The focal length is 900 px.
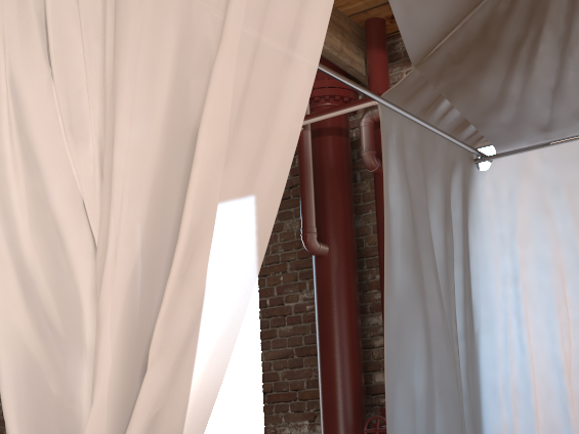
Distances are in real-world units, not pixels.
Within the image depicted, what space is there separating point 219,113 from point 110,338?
37cm

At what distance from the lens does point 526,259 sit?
3.36 m

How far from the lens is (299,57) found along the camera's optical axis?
4.32ft

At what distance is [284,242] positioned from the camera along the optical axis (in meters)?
5.65

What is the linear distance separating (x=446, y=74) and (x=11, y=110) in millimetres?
1738

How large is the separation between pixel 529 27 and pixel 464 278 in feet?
3.08

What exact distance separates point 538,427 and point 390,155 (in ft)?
3.80

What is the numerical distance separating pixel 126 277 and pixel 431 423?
5.77 ft

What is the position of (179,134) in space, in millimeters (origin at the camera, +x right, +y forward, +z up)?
(-166, 1396, 123)

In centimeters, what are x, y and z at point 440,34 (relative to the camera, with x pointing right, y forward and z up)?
(46, 280, 55)

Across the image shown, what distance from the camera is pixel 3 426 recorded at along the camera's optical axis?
6.97m

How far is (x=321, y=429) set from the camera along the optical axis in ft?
16.2

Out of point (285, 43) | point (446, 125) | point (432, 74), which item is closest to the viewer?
point (285, 43)

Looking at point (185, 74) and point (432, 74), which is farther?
point (432, 74)

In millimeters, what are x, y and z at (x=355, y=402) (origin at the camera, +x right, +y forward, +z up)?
(362, 4870, -1017)

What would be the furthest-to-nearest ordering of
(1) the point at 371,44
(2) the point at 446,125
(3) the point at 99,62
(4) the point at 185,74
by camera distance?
1. (1) the point at 371,44
2. (2) the point at 446,125
3. (3) the point at 99,62
4. (4) the point at 185,74

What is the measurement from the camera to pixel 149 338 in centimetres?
137

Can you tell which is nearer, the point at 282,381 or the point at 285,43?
the point at 285,43

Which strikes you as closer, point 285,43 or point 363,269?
point 285,43

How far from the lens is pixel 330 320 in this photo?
16.3ft

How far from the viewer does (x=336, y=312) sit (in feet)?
16.3

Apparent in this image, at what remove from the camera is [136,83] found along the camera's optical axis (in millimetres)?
1401

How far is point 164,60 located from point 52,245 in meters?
0.37
